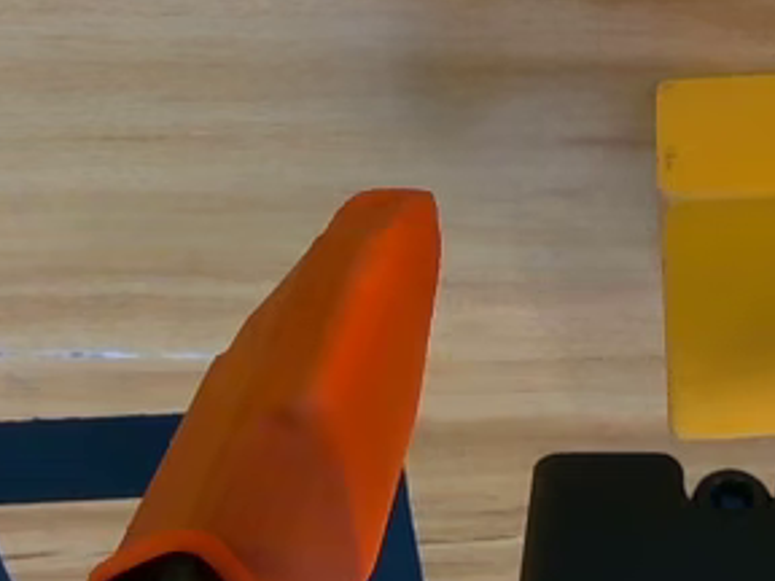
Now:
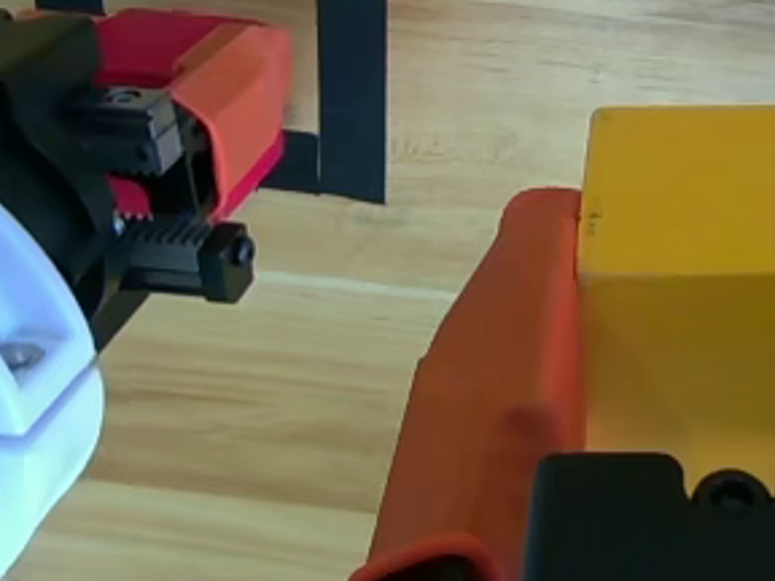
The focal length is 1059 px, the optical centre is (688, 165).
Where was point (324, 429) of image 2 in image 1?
out of view
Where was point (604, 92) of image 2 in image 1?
out of view
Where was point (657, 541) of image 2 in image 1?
on the gripper
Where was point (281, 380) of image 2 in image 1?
out of view
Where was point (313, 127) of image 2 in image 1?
out of view
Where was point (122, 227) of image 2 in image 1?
out of view
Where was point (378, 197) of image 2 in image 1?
out of view
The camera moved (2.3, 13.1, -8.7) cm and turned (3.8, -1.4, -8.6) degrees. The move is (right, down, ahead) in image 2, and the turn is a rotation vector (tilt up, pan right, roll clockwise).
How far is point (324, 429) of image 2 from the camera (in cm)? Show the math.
Match in image 1: out of view, so can't triangulate
Depth by eye ≈ 35.1 cm
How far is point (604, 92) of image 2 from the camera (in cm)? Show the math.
Match in image 1: out of view, so can't triangulate
Depth by eye ≈ 30.1 cm
